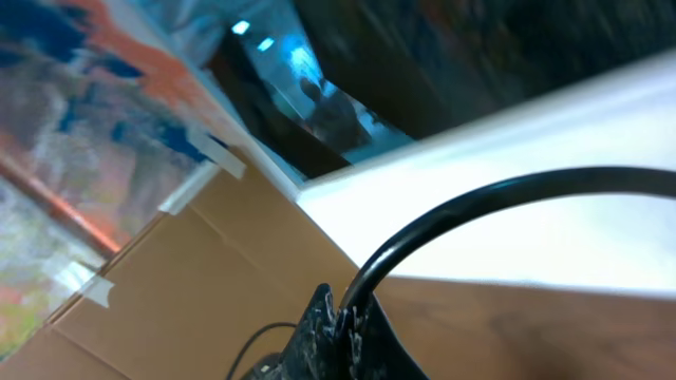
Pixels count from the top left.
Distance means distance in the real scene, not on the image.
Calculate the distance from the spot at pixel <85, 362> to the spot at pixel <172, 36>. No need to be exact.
roughly 83 centimetres
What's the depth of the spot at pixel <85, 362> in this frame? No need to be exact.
roughly 73 centimetres
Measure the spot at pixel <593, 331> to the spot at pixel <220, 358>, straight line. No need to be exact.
roughly 83 centimetres
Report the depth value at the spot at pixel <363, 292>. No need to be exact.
roughly 8 centimetres
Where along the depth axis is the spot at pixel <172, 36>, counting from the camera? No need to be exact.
roughly 95 centimetres
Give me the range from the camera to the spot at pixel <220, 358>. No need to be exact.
roughly 89 centimetres
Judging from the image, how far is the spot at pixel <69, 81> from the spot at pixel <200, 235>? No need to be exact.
roughly 47 centimetres
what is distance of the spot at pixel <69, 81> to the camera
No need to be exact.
roughly 78 centimetres
